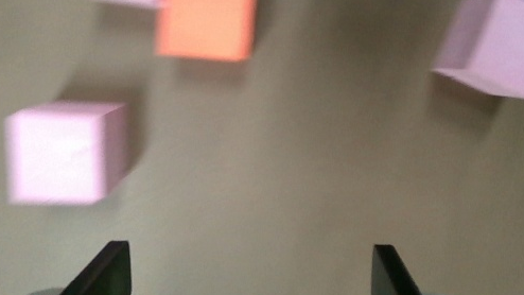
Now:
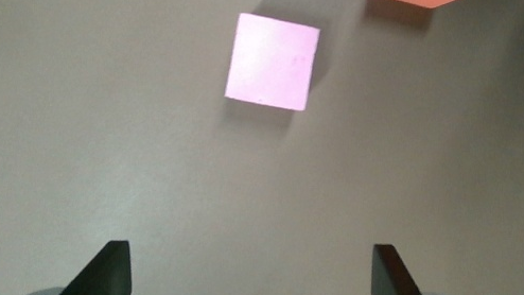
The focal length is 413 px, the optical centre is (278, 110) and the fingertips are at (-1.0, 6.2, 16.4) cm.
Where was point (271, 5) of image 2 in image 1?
[73, 85]
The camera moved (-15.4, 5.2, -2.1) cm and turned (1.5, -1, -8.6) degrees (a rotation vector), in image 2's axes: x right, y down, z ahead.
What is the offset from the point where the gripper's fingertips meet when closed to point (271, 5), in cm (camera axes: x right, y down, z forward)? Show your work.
In image 1: (73, 85)
Lens distortion: small
With the camera's turn undone = (73, 85) rotated by (-1.5, 1, 8.6) degrees = (87, 66)
Parallax in x = 87 - 271 = -184 px
Pixels from centre = 87 - 278 = -191 px
Depth = (focal length · move right - pixels from centre · move ahead) / parallax = (413 · (-15.4) - (-191) · (-2.1)) / (-184) = (-6360.2 - 401.1) / (-184) = -6761.3 / (-184) = 36.7 cm
Right of the camera = (x - centre x) · depth / focal length = (271 - 278) · 36.7 / 413 = -0.6 cm
Down from the camera = (y - centre y) · depth / focal length = (5 - 110) · 36.7 / 413 = -9.3 cm
Offset = (right, down, depth) - fingertips = (-0.6, -9.3, 36.7) - (-1.0, 6.2, 16.4) = (0.4, -15.5, 20.3) cm
Between the fingers? no
